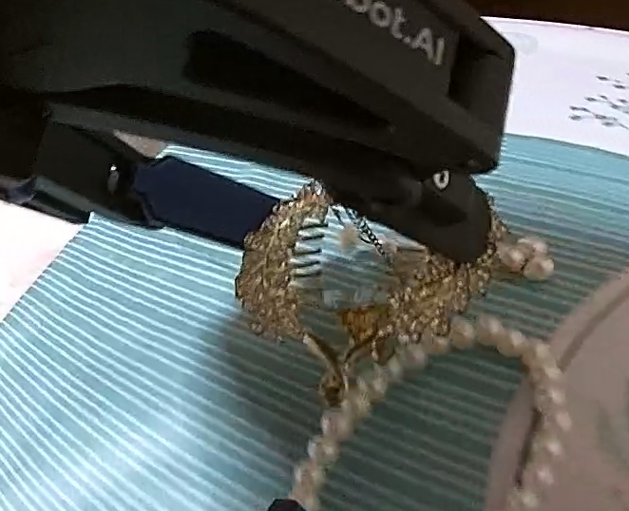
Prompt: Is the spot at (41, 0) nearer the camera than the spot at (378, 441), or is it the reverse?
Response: spot at (41, 0)

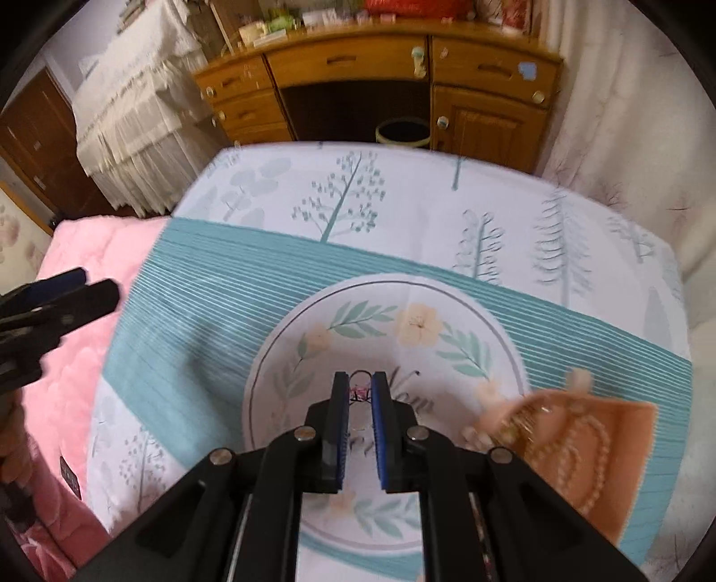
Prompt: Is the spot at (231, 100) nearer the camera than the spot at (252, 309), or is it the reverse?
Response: spot at (252, 309)

